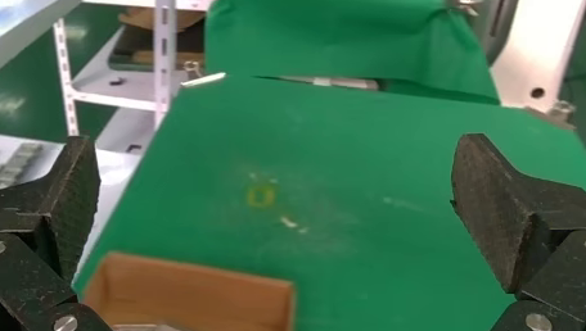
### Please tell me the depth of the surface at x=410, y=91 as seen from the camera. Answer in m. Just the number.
1.4

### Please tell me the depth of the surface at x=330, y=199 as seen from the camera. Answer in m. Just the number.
0.7

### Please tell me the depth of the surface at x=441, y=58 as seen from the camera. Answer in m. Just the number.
1.4

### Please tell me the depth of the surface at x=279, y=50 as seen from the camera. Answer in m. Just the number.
1.4

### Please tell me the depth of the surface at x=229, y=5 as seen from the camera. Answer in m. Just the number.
1.3

